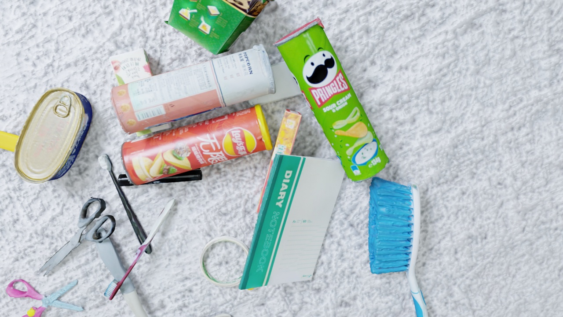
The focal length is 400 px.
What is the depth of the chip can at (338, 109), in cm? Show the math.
Edge pixels: (295, 29), (375, 174)
Actual size across the line of sight ~ 24.0 cm
Size in pixels = sqrt((375 - 295)**2 + (174 - 29)**2) = 166 px
Depth = focal length * actual size / size in pixels = 400 * 24.0 / 166 = 57.8 cm
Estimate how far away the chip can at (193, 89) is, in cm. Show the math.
Edge pixels: (115, 112), (271, 67)
Actual size across the line of sight ~ 22.6 cm
Size in pixels = sqrt((271 - 115)**2 + (112 - 67)**2) = 162 px
Depth = focal length * actual size / size in pixels = 400 * 22.6 / 162 = 55.8 cm
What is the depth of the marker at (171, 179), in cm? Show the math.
Edge pixels: (117, 180), (202, 174)
Actual size across the line of sight ~ 13.6 cm
Size in pixels = sqrt((202 - 117)**2 + (180 - 174)**2) = 85 px
Depth = focal length * actual size / size in pixels = 400 * 13.6 / 85 = 64.0 cm
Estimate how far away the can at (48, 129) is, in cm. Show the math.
Edge pixels: (73, 91), (31, 182)
Actual size across the line of sight ~ 15.2 cm
Size in pixels = sqrt((73 - 31)**2 + (182 - 91)**2) = 100 px
Depth = focal length * actual size / size in pixels = 400 * 15.2 / 100 = 60.8 cm
